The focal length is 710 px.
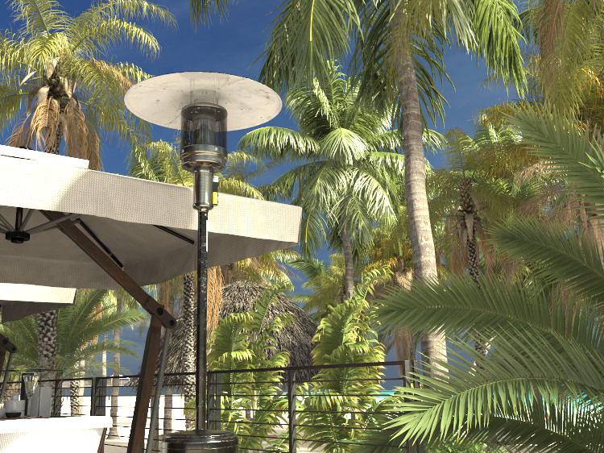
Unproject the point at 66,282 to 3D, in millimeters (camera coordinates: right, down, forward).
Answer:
(-1824, 432, 5560)

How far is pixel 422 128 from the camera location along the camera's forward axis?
47.4 feet

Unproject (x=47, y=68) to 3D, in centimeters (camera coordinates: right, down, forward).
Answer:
(-625, -389, 1753)

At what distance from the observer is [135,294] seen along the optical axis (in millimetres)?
4592

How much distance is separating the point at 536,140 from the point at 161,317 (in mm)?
2639

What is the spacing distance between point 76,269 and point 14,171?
8.73ft

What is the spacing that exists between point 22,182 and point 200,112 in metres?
0.83

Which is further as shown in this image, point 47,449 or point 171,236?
point 171,236

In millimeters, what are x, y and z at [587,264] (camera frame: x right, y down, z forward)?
(2058, 275, 5135)

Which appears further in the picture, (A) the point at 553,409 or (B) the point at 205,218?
(A) the point at 553,409

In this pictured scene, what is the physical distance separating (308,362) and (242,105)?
62.2ft

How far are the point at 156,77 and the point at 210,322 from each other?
18551mm

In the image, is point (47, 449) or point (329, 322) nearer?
point (47, 449)

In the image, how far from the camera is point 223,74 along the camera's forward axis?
2917mm

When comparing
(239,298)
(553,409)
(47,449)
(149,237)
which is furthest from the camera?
(239,298)

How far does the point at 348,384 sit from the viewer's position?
1106 centimetres

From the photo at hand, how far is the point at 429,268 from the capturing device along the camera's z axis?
11.3m

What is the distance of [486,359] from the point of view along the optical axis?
332cm

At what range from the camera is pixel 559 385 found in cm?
335

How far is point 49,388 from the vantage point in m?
4.04

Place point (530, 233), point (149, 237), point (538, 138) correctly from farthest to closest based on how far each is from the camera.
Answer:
point (530, 233) > point (149, 237) > point (538, 138)

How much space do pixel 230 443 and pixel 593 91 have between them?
17237 millimetres

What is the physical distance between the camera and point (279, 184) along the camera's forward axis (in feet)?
95.7
